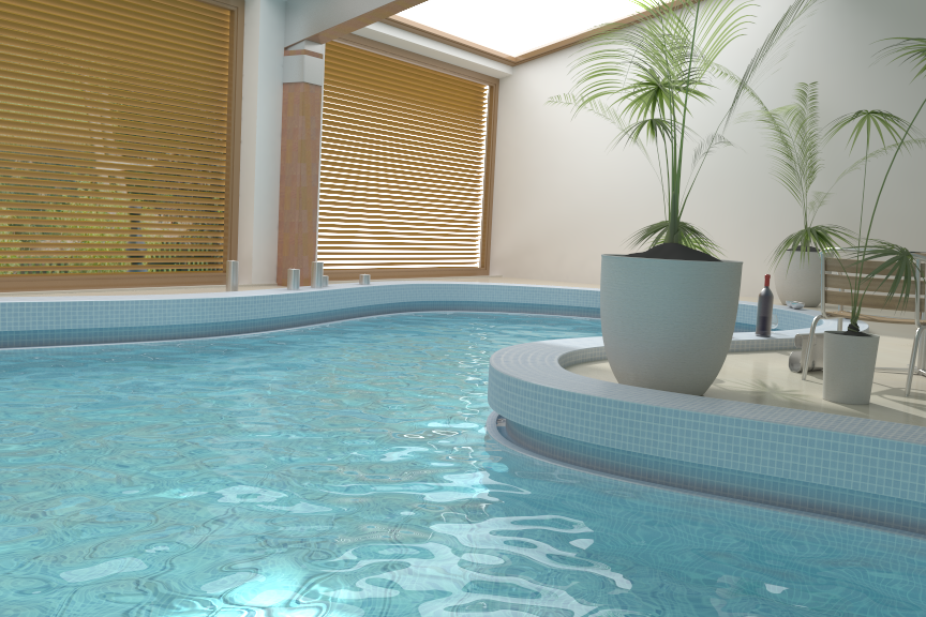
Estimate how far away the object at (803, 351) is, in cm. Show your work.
Opposite edges: (800, 333), (800, 372)
Physical size ≈ 23.0 cm
Apparent size = 372 - 333 = 39 px
Focal length ≈ 950 px
Depth = focal length * physical size / apparent size = 950 * 23.0 / 39 = 560.3 cm
